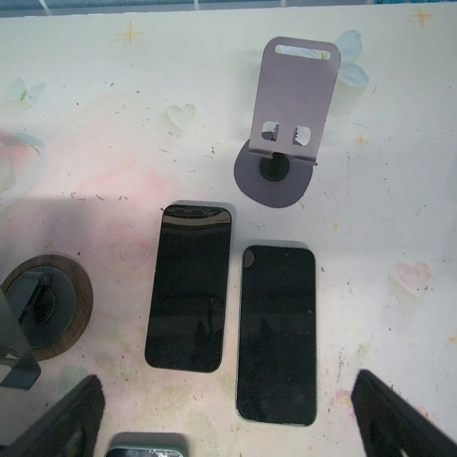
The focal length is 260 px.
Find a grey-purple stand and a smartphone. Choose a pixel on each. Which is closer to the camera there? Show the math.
Grey-purple stand: at (272, 168), depth ≈ 28.2 cm
Smartphone: at (183, 345), depth ≈ 24.0 cm
Compare the depths: 24.0 < 28.2
Answer: smartphone
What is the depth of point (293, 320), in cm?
24.4
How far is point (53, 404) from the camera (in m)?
0.236
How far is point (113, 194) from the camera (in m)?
0.284
